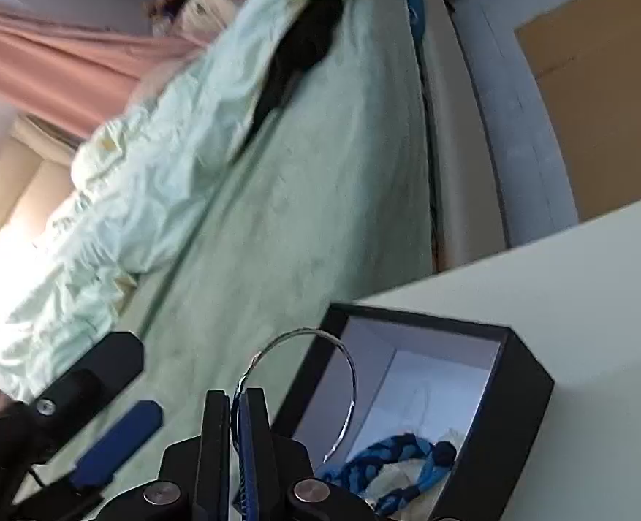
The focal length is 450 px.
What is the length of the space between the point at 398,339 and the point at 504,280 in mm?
64

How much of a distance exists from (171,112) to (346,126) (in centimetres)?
78.4

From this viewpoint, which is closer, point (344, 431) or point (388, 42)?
point (344, 431)

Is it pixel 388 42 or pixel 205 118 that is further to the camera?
pixel 205 118

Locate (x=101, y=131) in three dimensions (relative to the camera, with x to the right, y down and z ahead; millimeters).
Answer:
(-688, -431, 1295)

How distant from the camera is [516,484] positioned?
0.522ft

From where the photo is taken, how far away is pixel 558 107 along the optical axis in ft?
2.633

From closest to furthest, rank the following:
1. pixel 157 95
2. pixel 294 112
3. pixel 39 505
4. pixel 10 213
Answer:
pixel 39 505, pixel 294 112, pixel 157 95, pixel 10 213

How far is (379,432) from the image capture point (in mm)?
226

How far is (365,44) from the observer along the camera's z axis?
564 mm

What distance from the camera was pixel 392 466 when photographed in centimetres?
18.7

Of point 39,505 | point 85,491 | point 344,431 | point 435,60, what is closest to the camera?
point 39,505

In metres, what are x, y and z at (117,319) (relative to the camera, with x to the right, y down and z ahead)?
(-0.368, 0.107, 0.758)

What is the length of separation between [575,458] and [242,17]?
2.521 ft

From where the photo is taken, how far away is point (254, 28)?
2.117 feet

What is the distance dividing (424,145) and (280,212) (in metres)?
0.201

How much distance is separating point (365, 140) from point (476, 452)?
355 mm

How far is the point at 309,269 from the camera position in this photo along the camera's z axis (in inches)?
14.54

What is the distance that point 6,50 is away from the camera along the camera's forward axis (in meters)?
1.542

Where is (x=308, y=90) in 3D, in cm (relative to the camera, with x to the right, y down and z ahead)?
(-1.0, -23.6, 60.1)

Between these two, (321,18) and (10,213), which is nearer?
(321,18)

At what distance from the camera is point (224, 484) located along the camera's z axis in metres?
0.081

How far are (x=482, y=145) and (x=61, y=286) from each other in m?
0.957
